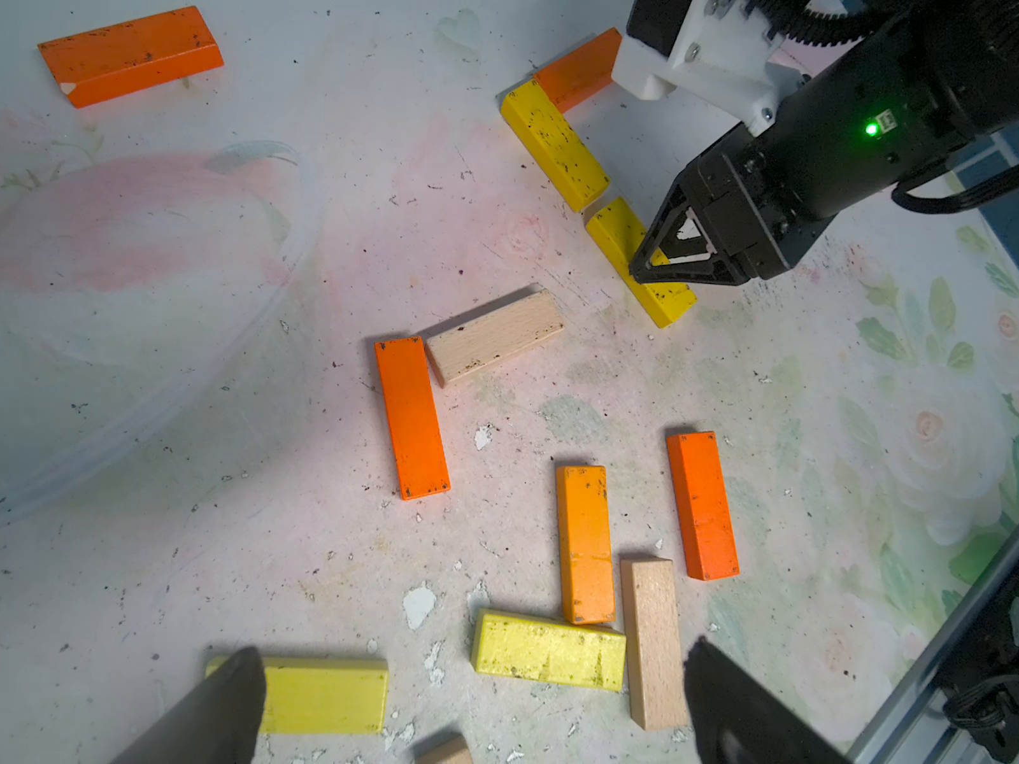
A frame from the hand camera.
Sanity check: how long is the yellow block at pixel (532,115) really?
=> 3.5 in.
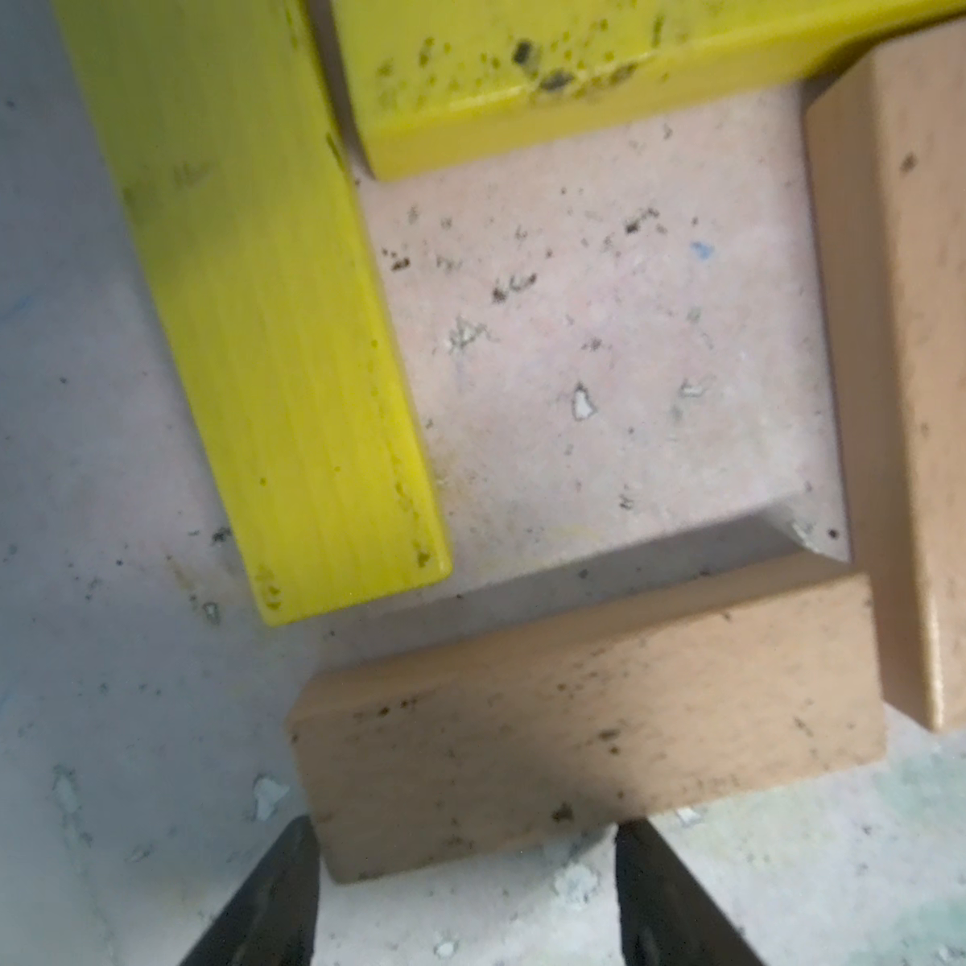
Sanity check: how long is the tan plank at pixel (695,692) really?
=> 3.4 in.
